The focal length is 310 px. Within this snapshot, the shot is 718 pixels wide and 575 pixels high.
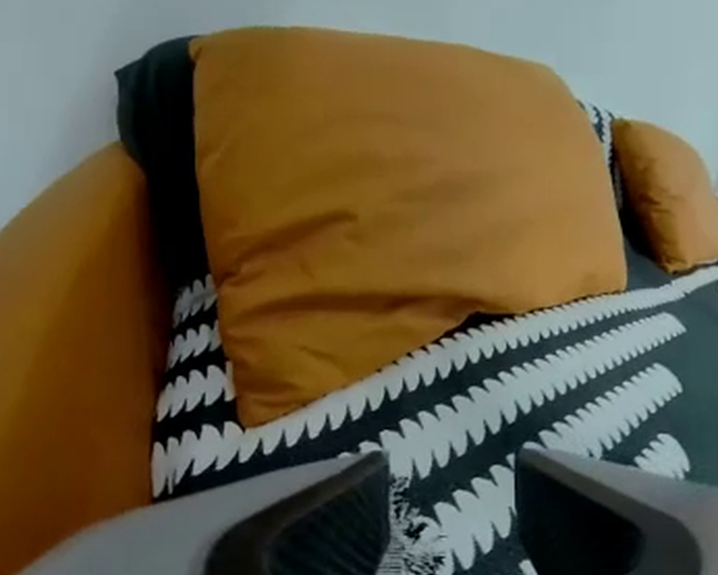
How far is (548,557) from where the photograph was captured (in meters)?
0.057

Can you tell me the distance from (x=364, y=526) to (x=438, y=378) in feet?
0.636

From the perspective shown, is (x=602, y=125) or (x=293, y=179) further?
(x=602, y=125)

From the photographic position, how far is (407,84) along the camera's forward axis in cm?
27.1

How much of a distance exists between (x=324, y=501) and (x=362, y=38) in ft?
1.258

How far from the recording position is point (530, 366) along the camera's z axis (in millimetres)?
267

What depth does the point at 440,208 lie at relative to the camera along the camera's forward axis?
253 millimetres

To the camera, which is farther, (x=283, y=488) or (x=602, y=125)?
(x=602, y=125)

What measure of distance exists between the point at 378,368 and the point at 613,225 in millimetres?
371

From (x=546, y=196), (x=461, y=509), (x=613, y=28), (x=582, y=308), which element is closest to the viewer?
(x=461, y=509)

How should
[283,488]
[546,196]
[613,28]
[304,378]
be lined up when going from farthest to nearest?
[613,28] → [546,196] → [304,378] → [283,488]

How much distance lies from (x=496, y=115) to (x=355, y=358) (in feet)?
0.922

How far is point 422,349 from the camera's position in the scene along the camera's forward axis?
29.5 centimetres

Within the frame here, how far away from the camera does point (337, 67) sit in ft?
0.881

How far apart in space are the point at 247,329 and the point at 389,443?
138 millimetres

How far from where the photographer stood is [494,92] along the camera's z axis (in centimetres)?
29.3

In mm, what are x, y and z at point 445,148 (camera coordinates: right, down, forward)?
(71, -126, 259)

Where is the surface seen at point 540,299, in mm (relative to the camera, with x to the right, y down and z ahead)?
(193, 13, 296)

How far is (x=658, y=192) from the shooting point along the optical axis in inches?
18.33

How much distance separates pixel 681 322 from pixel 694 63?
101.7cm

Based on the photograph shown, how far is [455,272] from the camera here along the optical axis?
0.254 metres

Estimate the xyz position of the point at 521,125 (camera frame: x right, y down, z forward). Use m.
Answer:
(0.168, -0.183, 0.289)

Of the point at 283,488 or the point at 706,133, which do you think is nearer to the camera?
the point at 283,488
